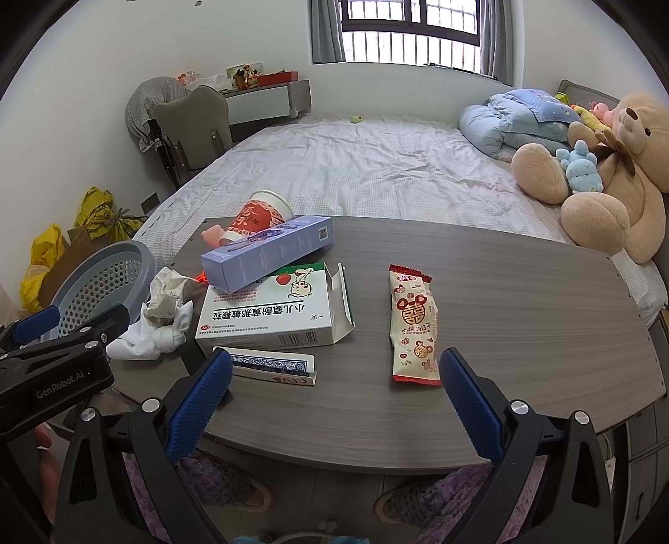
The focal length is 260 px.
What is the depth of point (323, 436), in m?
0.173
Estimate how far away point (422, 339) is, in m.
0.206
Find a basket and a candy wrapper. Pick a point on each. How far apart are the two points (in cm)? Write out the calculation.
Basket: at (115, 276), depth ~ 37.1 cm
Candy wrapper: at (414, 309), depth ~ 22.7 cm
Offset across the image ~ 51.0 cm
Depth offset = 37.1 - 22.7 = 14.4 cm
Distance = sqrt(offset across the image**2 + depth offset**2) = sqrt(51.0**2 + 14.4**2) = 53.0 cm
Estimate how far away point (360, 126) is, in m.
1.162
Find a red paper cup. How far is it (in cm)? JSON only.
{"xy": [266, 210], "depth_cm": 28.7}
